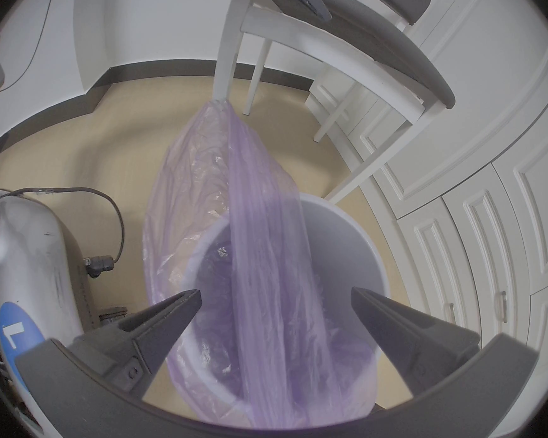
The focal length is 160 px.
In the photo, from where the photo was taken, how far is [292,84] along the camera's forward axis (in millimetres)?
862

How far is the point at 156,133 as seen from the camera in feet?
1.392

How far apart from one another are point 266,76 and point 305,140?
21.89 inches

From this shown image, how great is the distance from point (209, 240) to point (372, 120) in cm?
68.6

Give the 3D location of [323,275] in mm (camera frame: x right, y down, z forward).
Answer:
(85, 98, 268)

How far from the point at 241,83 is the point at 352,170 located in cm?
75.8

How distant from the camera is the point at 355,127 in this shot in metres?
0.573

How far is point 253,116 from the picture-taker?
2.000 ft

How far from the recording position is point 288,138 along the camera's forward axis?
2.028 ft

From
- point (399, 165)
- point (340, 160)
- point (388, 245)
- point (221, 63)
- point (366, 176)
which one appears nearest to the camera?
point (221, 63)

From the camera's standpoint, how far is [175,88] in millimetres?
553

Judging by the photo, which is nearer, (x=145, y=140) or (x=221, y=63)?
(x=221, y=63)

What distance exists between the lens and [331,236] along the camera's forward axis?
0.223 m

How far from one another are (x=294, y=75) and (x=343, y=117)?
529 millimetres

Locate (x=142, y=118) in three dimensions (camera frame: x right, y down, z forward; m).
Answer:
(-0.481, -0.362, 0.429)

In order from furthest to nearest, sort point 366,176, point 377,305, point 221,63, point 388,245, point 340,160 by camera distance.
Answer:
1. point 340,160
2. point 388,245
3. point 366,176
4. point 221,63
5. point 377,305

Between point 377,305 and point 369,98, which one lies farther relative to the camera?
point 369,98

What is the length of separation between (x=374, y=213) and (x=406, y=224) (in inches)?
5.70

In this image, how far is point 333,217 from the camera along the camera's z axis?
20.1 centimetres

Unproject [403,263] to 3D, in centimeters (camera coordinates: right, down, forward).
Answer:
(48.6, 17.3, 50.6)

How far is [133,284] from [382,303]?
0.407 metres

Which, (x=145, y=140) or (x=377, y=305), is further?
(x=145, y=140)

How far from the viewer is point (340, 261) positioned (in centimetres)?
23.3
